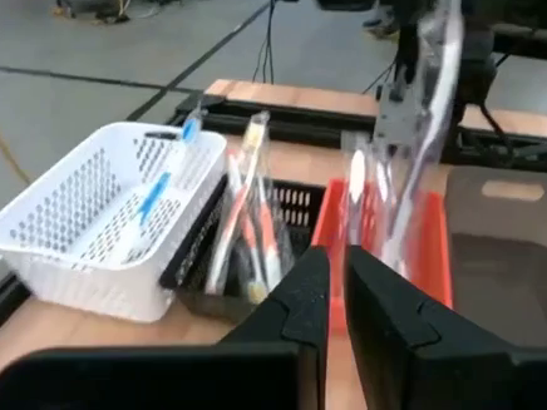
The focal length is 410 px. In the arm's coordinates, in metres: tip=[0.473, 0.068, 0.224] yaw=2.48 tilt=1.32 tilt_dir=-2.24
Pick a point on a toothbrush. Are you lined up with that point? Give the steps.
Toothbrush: pixel (133, 241)
Spot straight below the gripper: below the image
Offset right in the image ~ -0.178 m
Offset up in the image ~ 0.237 m
Image right, in the arm's axes = (cos(yaw), sin(yaw)) = (cos(2.48), sin(2.48)) = (-0.789, 0.614)
Image up, in the arm's axes = (-sin(yaw), cos(yaw)) = (-0.614, -0.789)
Move = offset right * image right + offset up * image up = -0.178 * (-0.789, 0.614) + 0.237 * (-0.614, -0.789) = (-0.005, -0.296) m
New position = tip + move = (0.473, 0.068) + (-0.005, -0.296) = (0.468, -0.228) m
Length of the move = sqrt((-0.005)**2 + (-0.296)**2) = 0.296 m
Lined up (within 0.02 m)? 0.296 >= 0.02, so no
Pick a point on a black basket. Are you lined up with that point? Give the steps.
Black basket: pixel (300, 197)
Spot straight below the gripper: below the image
Offset right in the image ~ -0.003 m
Offset up in the image ~ 0.261 m
Image right, in the arm's axes = (cos(yaw), sin(yaw)) = (cos(2.48), sin(2.48)) = (-0.789, 0.614)
Image up, in the arm's axes = (-sin(yaw), cos(yaw)) = (-0.614, -0.789)
Move = offset right * image right + offset up * image up = -0.003 * (-0.789, 0.614) + 0.261 * (-0.614, -0.789) = (-0.158, -0.208) m
New position = tip + move = (0.473, 0.068) + (-0.158, -0.208) = (0.315, -0.140) m
Length of the move = sqrt((-0.158)**2 + (-0.208)**2) = 0.261 m
Lined up (within 0.02 m)? 0.261 >= 0.02, so no
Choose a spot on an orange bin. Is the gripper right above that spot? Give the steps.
Orange bin: pixel (429, 271)
Spot straight below the gripper: below the image
Offset right in the image ~ 0.109 m
Offset up in the image ~ 0.174 m
Image right, in the arm's axes = (cos(yaw), sin(yaw)) = (cos(2.48), sin(2.48)) = (-0.789, 0.614)
Image up, in the arm's axes = (-sin(yaw), cos(yaw)) = (-0.614, -0.789)
Move = offset right * image right + offset up * image up = 0.109 * (-0.789, 0.614) + 0.174 * (-0.614, -0.789) = (-0.193, -0.070) m
New position = tip + move = (0.473, 0.068) + (-0.193, -0.070) = (0.280, -0.002) m
Length of the move = sqrt((-0.193)**2 + (-0.070)**2) = 0.205 m
Lined up (within 0.02 m)? 0.205 >= 0.02, so no
